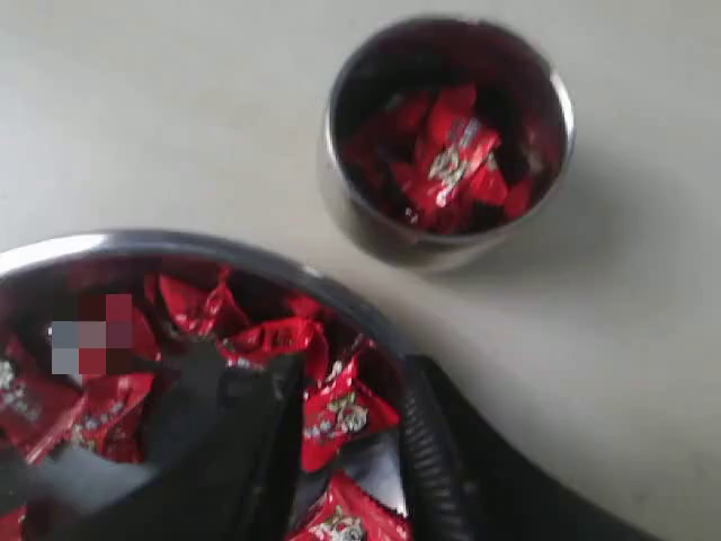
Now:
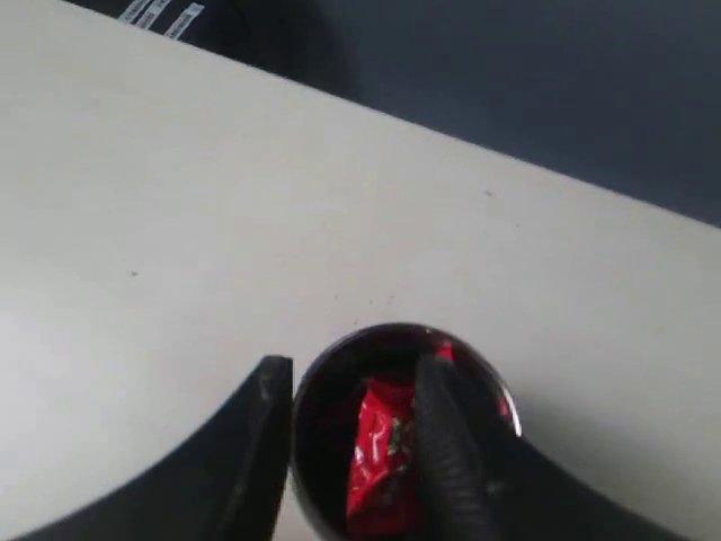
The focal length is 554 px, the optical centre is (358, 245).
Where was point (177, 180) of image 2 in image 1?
out of view
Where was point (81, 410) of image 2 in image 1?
[54, 115]
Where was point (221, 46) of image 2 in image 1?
out of view
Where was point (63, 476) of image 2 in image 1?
[44, 180]
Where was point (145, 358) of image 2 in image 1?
[122, 63]
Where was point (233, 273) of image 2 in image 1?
out of view
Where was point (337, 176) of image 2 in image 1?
out of view
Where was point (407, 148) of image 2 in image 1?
out of view
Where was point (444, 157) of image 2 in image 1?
out of view
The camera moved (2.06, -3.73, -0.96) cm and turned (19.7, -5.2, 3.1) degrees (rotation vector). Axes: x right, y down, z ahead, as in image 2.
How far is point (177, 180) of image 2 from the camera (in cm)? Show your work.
Same point in image 1: out of view, so can't triangulate
Estimated depth ≈ 28.7 cm
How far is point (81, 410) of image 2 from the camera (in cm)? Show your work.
Same point in image 1: (54, 115)
Lens distortion: small
Without the rotation = (54, 115) rotated by (-19.7, 5.2, -3.1) degrees = (120, 324)
Disparity in y = 324 - 410 = -86 px
Pixels from centre = 324 - 245 = 79 px
Depth = (focal length * move down - pixels from centre * move ahead) / disparity = (554 * (-3.73) - 79 * (-0.96)) / (-86) = (-2066.42 - (-75.84)) / (-86) = -1990.58 / (-86) = 23.1 cm
